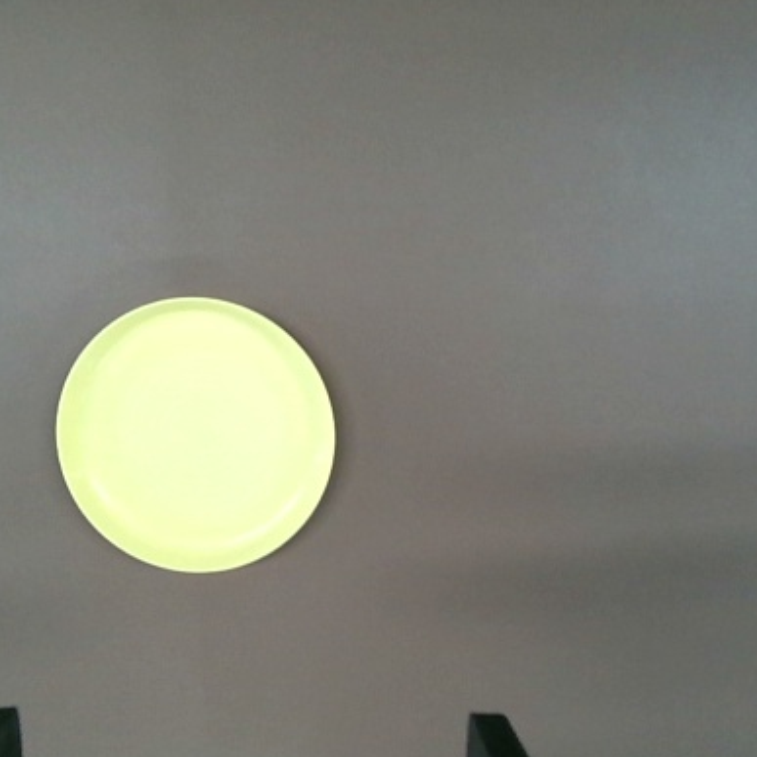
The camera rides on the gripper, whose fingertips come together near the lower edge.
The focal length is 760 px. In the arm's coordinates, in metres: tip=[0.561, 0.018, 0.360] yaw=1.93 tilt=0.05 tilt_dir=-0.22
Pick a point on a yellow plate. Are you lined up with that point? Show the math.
Yellow plate: pixel (194, 409)
Spot straight below the gripper: (294, 464)
Offset right in the image ~ -0.068 m
Offset up in the image ~ 0.037 m
Image right, in the arm's axes = (cos(yaw), sin(yaw)) = (cos(1.93), sin(1.93)) = (-0.352, 0.936)
Image up, in the arm's axes = (-sin(yaw), cos(yaw)) = (-0.936, -0.352)
Move = offset right * image right + offset up * image up = -0.068 * (-0.352, 0.936) + 0.037 * (-0.936, -0.352) = (-0.011, -0.077) m
Target = tip + move = (0.561, 0.018) + (-0.011, -0.077) = (0.550, -0.059) m
Length of the move = sqrt((-0.011)**2 + (-0.077)**2) = 0.078 m
Lined up (within 0.02 m)? 0.078 >= 0.02, so no
